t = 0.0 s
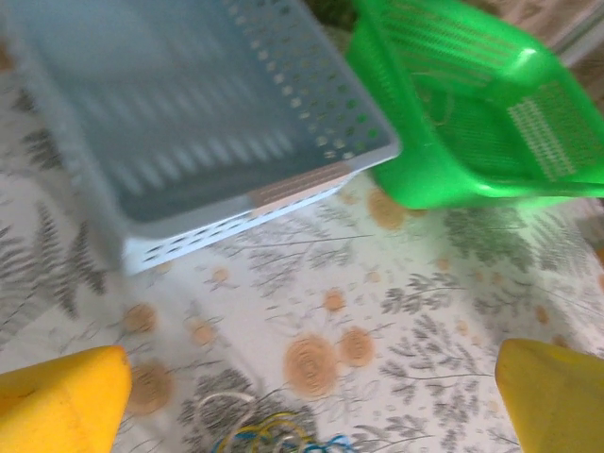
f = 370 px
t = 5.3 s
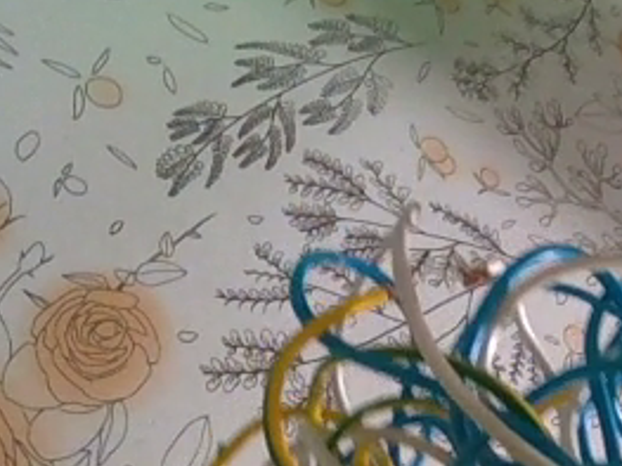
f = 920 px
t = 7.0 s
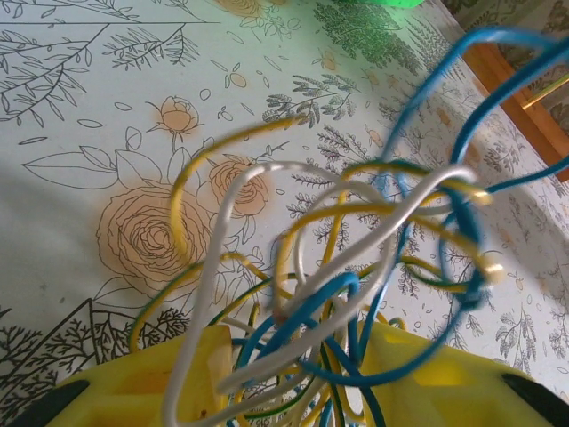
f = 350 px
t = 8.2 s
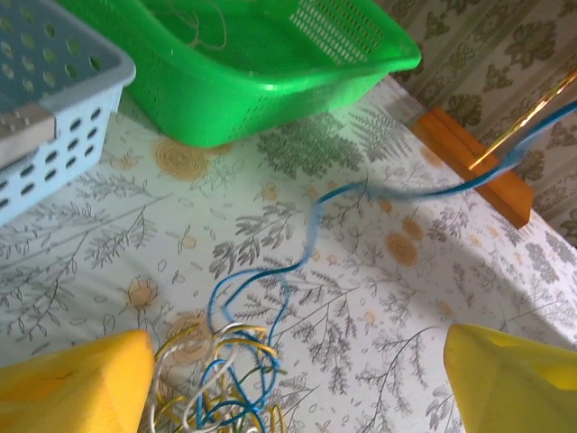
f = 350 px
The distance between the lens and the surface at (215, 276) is 233 mm.
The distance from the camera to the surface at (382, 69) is 339 mm.
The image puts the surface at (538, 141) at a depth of 581 mm.
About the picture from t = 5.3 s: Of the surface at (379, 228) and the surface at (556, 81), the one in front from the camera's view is the surface at (379, 228).
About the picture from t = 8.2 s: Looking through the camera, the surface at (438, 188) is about 455 mm away.
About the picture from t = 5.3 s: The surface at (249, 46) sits 260 mm from the camera.
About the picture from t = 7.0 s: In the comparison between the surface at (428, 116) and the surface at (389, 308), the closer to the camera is the surface at (389, 308).
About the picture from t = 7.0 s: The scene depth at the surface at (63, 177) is 108 mm.
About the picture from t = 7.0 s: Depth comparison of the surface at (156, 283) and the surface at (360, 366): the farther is the surface at (156, 283).
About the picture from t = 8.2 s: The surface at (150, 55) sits 228 mm from the camera.
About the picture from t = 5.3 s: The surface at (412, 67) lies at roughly 287 mm from the camera.
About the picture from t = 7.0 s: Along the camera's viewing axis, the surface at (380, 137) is 232 mm out.
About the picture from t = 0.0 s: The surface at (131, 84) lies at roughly 290 mm from the camera.
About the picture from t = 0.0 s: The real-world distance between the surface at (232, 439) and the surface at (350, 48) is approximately 364 mm.
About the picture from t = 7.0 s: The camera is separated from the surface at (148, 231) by 115 mm.
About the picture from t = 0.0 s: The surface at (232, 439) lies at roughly 213 mm from the camera.
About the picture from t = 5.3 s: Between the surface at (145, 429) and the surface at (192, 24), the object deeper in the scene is the surface at (192, 24).
